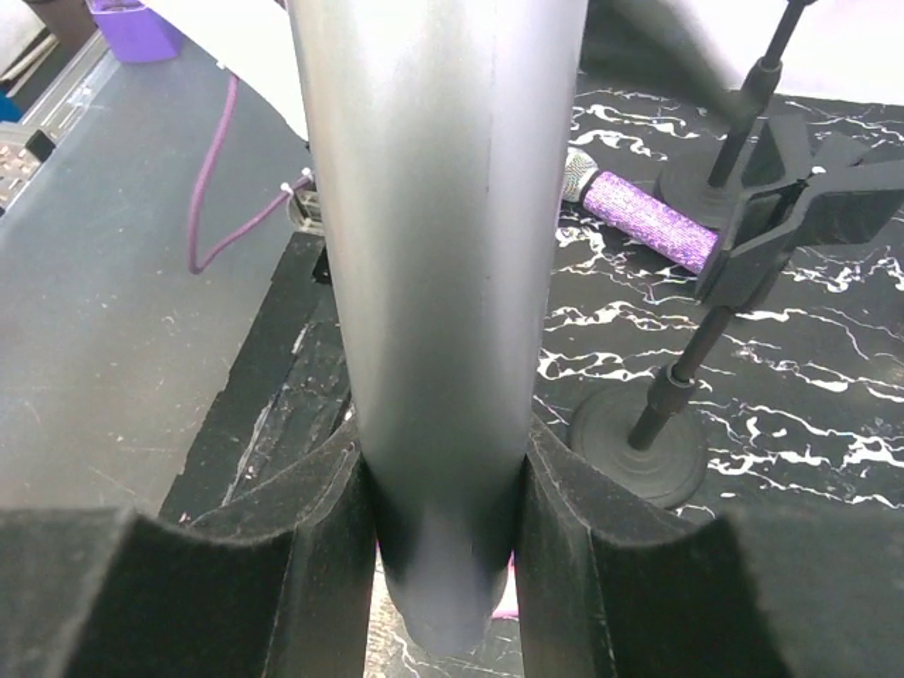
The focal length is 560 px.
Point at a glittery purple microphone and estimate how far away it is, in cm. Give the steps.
Pixel: (608, 197)
Opposite edges: (622, 231), (644, 193)
Size in the image = √((644 - 622)² + (231 - 193)²) = 44 px
Real size ≈ 3.9 cm
Depth = focal length × real size / size in the image = 560 × 3.9 / 44 = 49.6 cm
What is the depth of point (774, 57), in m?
0.411
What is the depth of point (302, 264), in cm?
57.2
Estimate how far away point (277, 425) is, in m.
0.494
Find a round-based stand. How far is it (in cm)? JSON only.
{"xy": [664, 473], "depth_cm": 43.7}
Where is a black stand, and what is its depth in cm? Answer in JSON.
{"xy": [698, 184], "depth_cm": 54.3}
